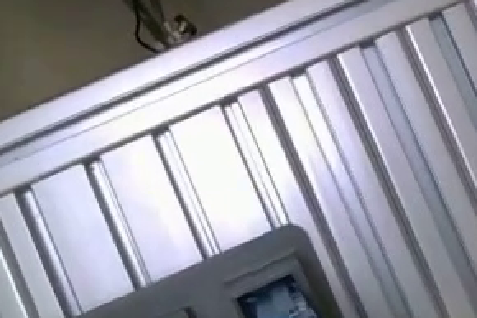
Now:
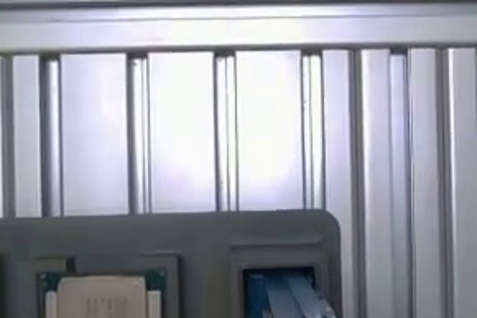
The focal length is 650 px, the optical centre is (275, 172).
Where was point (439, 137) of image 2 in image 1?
[359, 128]
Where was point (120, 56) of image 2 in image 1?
[79, 167]
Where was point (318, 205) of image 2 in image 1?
[284, 221]
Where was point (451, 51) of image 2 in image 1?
[340, 56]
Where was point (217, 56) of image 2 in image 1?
[156, 135]
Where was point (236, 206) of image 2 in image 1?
[218, 249]
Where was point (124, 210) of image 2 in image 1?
[130, 289]
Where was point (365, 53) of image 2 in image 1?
[272, 85]
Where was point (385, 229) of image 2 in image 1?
[345, 220]
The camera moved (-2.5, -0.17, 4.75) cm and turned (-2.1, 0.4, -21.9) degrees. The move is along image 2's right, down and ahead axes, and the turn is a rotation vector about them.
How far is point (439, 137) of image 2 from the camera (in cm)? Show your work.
Match in image 1: (359, 128)
Lens distortion: small
Corrected for the turn = (359, 128) rotated by (2.1, -0.4, 21.9) degrees = (370, 138)
Shift in x = 370 - 439 = -69 px
Pixels from centre = 370 - 275 = 95 px
Depth = (focal length * move right - pixels from centre * move ahead) / shift = (650 * (-2.5) - 95 * 4.75) / (-69) = (-1625 - 451.25) / (-69) = -2076.25 / (-69) = 30.1 cm
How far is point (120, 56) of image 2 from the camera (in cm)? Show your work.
Match in image 1: (79, 167)
Lens distortion: small
Corrected for the turn = (79, 167) rotated by (2.1, -0.4, 21.9) degrees = (94, 70)
Shift in x = 94 - 120 = -26 px
Pixels from centre = 94 - 275 = -181 px
Depth = (focal length * move right - pixels from centre * move ahead) / shift = (650 * (-2.5) - (-181) * 4.75) / (-26) = (-1625 - (-859.75)) / (-26) = -765.25 / (-26) = 29.4 cm
